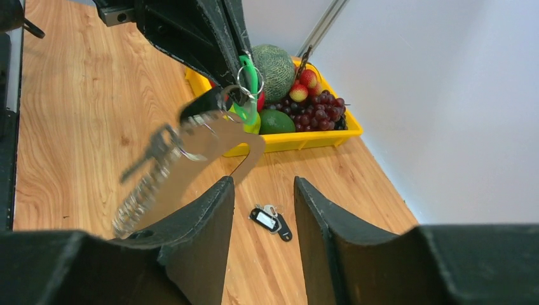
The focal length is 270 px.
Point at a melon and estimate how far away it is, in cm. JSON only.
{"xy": [272, 60], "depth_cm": 52.4}
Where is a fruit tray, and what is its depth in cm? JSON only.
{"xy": [294, 141], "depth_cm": 52.6}
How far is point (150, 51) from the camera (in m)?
0.543
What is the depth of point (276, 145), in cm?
50.9
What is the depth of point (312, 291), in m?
0.099
